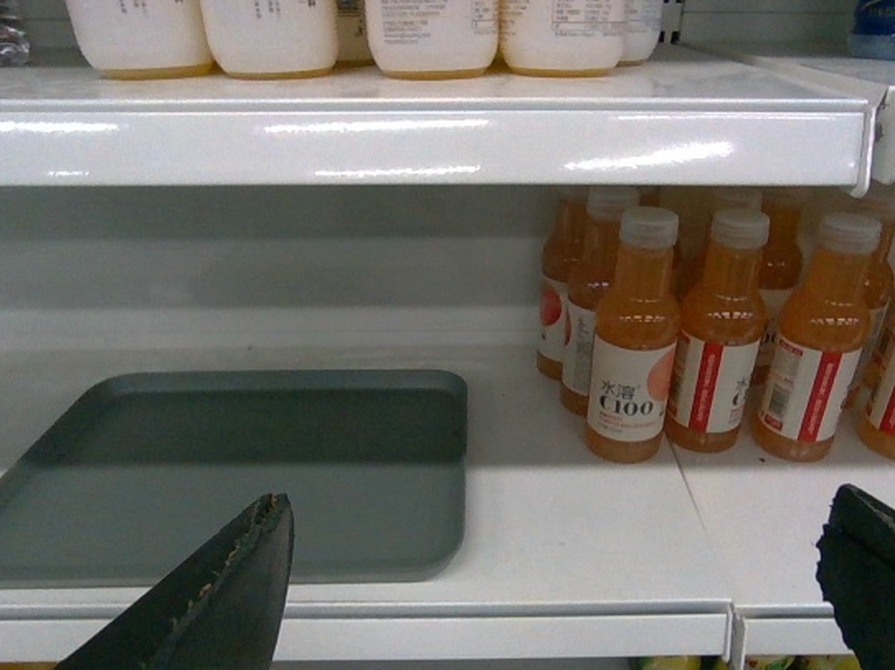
Operator: For a two-finger grasp, how wide is the bottle near 824,324? Roughly is fine.
Robot: 6 cm.
Operator: Give me the longest visible dimension of the bottle near 824,324. Roughly is fine.
Robot: 19 cm.
